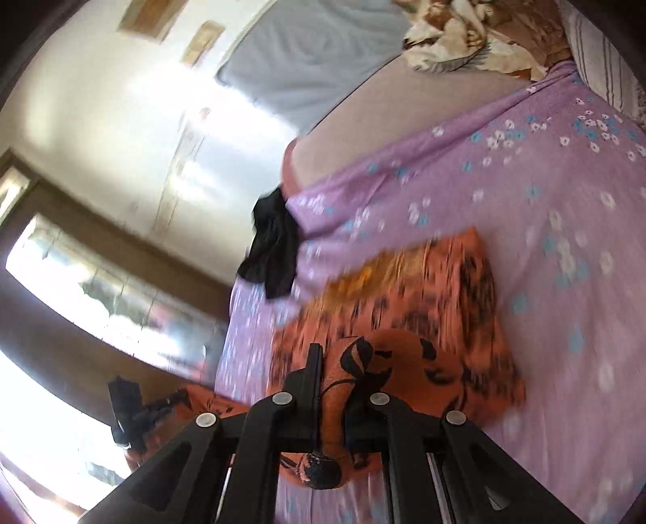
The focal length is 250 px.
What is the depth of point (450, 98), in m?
0.341
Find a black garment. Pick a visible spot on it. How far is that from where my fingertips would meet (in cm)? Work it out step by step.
Where the fingertips would meet: pixel (329, 350), depth ≈ 12.9 cm
Black garment: pixel (270, 250), depth ≈ 68.1 cm
Forward = object depth - fingertip depth = 68.1 - 12.9 = 55.2 cm
Right of the fingertips ≈ -15.9 cm
Down from the fingertips ≈ -12.5 cm
Distance = sqrt(forward^2 + right^2 + down^2) = sqrt(55.2^2 + (-15.9)^2 + (-12.5)^2) = 58.8 cm
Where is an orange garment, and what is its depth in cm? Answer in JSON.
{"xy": [424, 302], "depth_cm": 28.4}
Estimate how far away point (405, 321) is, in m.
0.291
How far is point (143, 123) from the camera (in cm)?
65.4
